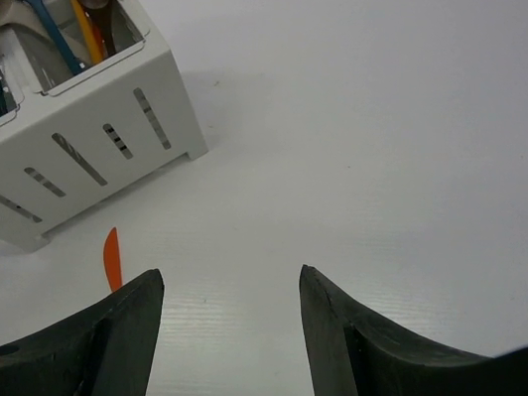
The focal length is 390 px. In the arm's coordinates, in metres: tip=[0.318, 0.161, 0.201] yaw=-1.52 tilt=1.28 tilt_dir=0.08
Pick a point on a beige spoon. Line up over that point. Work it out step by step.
Beige spoon: pixel (5, 11)
Spot straight below the gripper: (266, 337)
Offset right in the picture ≈ -0.157 m
Offset up in the picture ≈ 0.197 m
Picture right, in the arm's axes = (cos(yaw), sin(yaw)) = (cos(-1.52), sin(-1.52)) = (0.051, -0.999)
Picture up, in the arm's axes = (-sin(yaw), cos(yaw)) = (0.999, 0.051)
Move = offset right × picture right + offset up × picture up = -0.157 × (0.051, -0.999) + 0.197 × (0.999, 0.051) = (0.189, 0.167) m
Target = tip + move = (0.318, 0.161) + (0.189, 0.167) = (0.507, 0.328) m
Distance to move = √(0.189² + 0.167²) = 0.252 m
Lined up before the move (within 0.02 m)? 0.252 ≥ 0.02, so no
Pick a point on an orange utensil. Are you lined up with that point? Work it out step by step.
Orange utensil: pixel (110, 248)
Spot straight below the gripper: (266, 337)
Offset right in the picture ≈ -0.136 m
Offset up in the picture ≈ 0.079 m
Picture right, in the arm's axes = (cos(yaw), sin(yaw)) = (cos(-1.52), sin(-1.52)) = (0.051, -0.999)
Picture up, in the arm's axes = (-sin(yaw), cos(yaw)) = (0.999, 0.051)
Move = offset right × picture right + offset up × picture up = -0.136 × (0.051, -0.999) + 0.079 × (0.999, 0.051) = (0.072, 0.140) m
Target = tip + move = (0.318, 0.161) + (0.072, 0.140) = (0.390, 0.301) m
Distance to move = √(0.072² + 0.140²) = 0.157 m
Lined up (within 0.02 m)? 0.157 ≥ 0.02, so no
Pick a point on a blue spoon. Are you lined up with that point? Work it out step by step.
Blue spoon: pixel (38, 5)
Spot straight below the gripper: (266, 337)
Offset right in the picture ≈ -0.136 m
Offset up in the picture ≈ 0.202 m
Picture right, in the arm's axes = (cos(yaw), sin(yaw)) = (cos(-1.52), sin(-1.52)) = (0.051, -0.999)
Picture up, in the arm's axes = (-sin(yaw), cos(yaw)) = (0.999, 0.051)
Move = offset right × picture right + offset up × picture up = -0.136 × (0.051, -0.999) + 0.202 × (0.999, 0.051) = (0.195, 0.146) m
Target = tip + move = (0.318, 0.161) + (0.195, 0.146) = (0.513, 0.307) m
Distance to move = √(0.195² + 0.146²) = 0.244 m
Lined up (within 0.02 m)? 0.244 ≥ 0.02, so no
